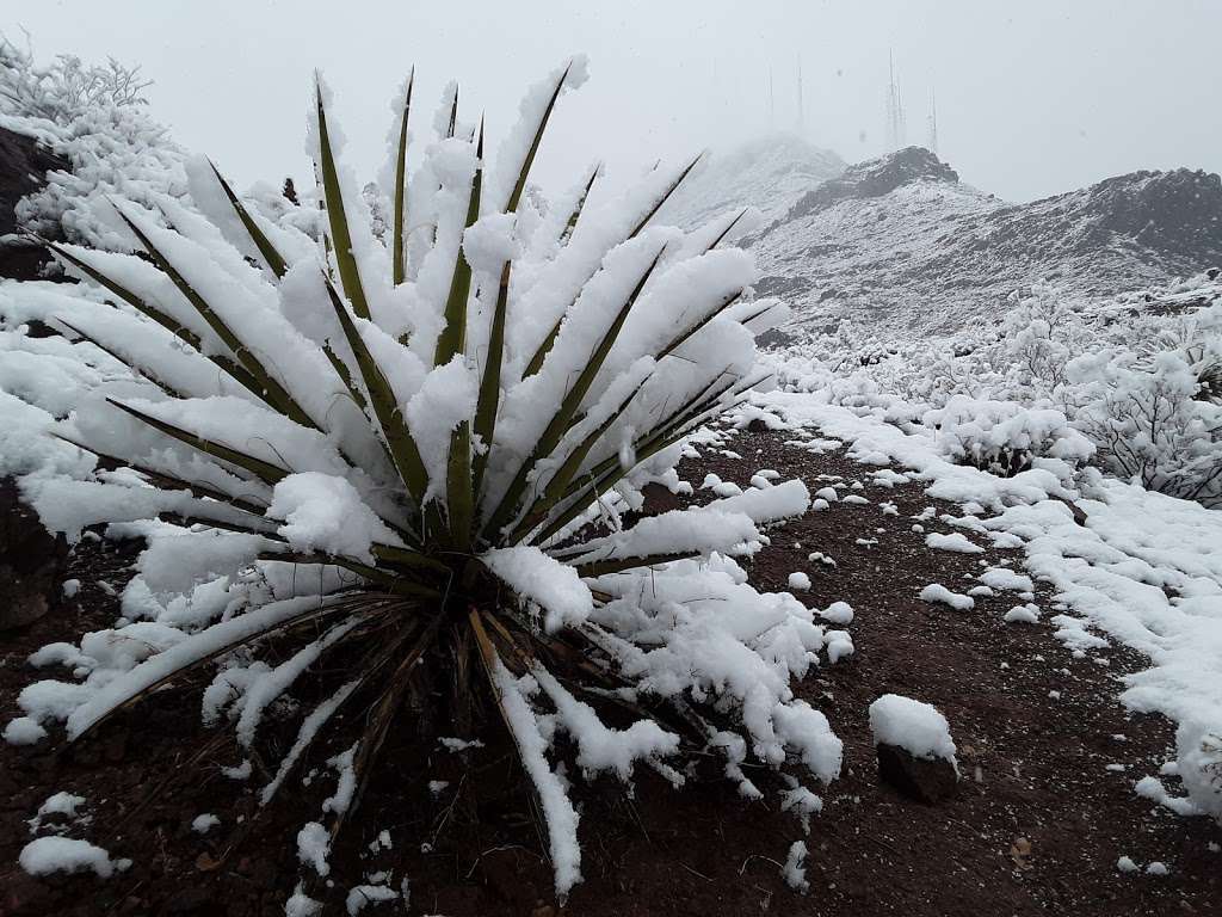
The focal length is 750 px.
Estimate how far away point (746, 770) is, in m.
1.11
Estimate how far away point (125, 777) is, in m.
0.99
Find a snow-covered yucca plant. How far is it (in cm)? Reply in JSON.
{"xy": [434, 469], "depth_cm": 98.8}
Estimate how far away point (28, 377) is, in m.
1.59
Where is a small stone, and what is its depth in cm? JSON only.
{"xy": [917, 774], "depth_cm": 120.4}
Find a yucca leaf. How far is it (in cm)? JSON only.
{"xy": [449, 352], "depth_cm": 105.7}
